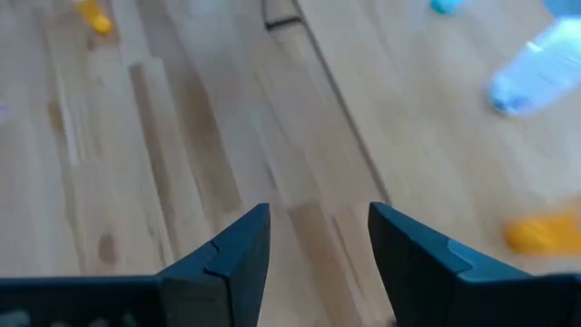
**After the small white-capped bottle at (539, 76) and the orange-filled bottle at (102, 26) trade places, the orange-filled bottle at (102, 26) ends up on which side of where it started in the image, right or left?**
Right.

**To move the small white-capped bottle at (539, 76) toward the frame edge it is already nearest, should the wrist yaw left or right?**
Left.

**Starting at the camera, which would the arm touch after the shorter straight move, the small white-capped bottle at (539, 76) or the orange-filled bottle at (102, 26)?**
The small white-capped bottle.

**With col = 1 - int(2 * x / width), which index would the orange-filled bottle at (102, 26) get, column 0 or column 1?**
Column 1.

